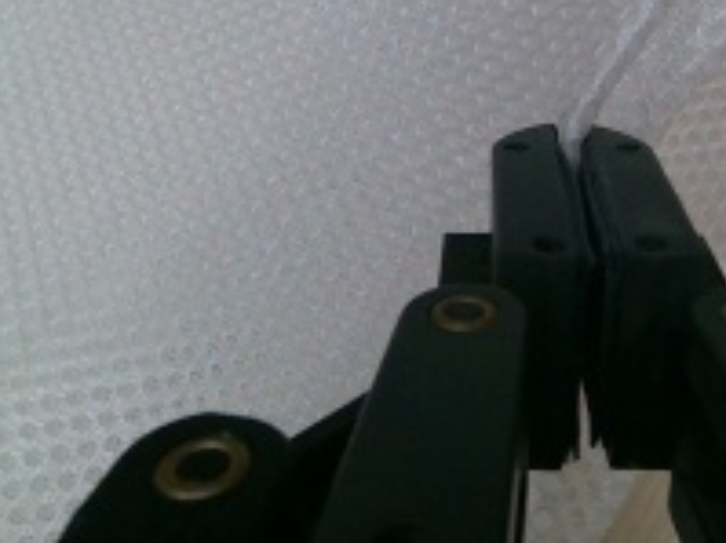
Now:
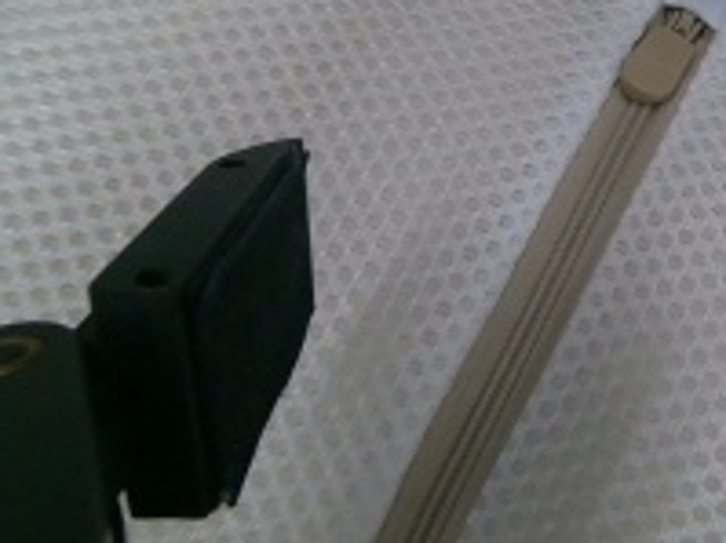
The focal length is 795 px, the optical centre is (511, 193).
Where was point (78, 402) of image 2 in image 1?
on the gripper
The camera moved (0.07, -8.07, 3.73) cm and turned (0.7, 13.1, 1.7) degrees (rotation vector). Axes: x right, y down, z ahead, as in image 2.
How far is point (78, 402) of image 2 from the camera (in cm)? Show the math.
Same point in image 1: it moves with the camera, so can't triangulate
Depth by eye ~ 6.1 cm
